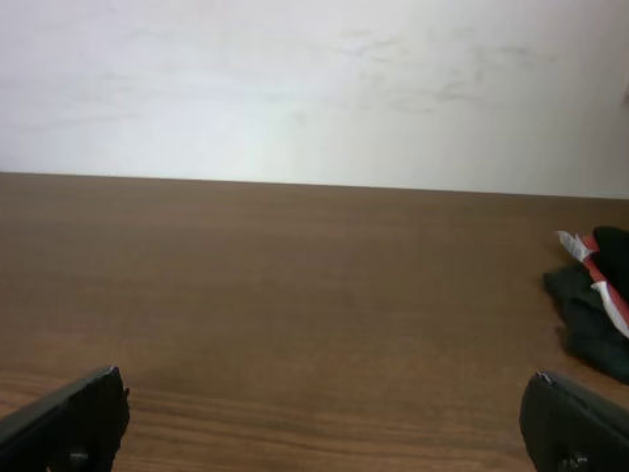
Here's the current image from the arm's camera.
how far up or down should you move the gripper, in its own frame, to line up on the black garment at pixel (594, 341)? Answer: Go 146 mm down.
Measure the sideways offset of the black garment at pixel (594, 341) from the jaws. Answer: 215 mm to the right.
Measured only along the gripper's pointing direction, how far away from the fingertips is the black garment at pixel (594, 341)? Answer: Roughly 201 mm ahead of the tips.
